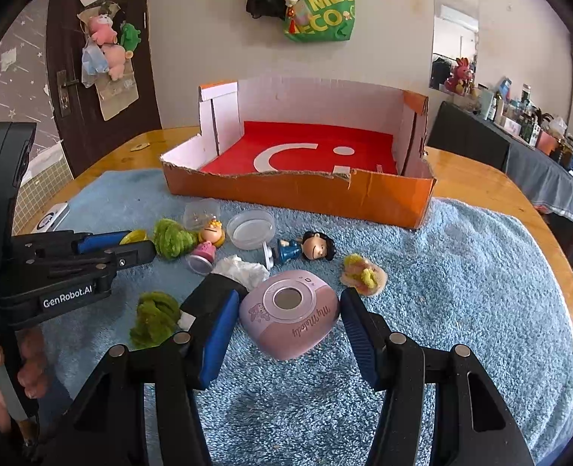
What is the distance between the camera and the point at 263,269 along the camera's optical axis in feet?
0.486

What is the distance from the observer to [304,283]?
0.118 meters

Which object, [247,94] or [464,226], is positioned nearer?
[464,226]

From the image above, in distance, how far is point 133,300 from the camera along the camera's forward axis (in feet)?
0.477

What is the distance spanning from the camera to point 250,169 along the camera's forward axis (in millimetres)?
285

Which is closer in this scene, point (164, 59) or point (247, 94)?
point (247, 94)

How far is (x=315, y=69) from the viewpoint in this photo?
1023 millimetres

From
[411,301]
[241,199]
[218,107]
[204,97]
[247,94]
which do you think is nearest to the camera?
[411,301]

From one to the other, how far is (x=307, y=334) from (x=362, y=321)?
0.093ft

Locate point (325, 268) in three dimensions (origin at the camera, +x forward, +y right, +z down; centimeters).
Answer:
(16.7, 2.9, 2.6)

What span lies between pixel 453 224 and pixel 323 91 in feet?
0.886

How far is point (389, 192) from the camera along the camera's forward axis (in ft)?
0.559

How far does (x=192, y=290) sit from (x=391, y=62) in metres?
1.354

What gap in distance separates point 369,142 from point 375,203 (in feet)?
0.679

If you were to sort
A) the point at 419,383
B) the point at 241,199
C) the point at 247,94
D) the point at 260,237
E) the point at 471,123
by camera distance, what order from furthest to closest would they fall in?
the point at 471,123, the point at 247,94, the point at 241,199, the point at 260,237, the point at 419,383

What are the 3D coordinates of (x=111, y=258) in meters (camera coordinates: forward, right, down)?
(0.121, -0.116, 0.017)

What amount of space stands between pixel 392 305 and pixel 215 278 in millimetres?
119

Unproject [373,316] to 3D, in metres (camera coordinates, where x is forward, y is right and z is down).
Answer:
(0.090, 0.037, 0.035)

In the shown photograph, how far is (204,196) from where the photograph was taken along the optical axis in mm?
241

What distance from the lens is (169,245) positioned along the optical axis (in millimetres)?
166

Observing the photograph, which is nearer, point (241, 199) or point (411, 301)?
point (411, 301)

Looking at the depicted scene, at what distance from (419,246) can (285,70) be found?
127.4 centimetres

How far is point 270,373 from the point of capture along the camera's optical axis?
0.368 feet
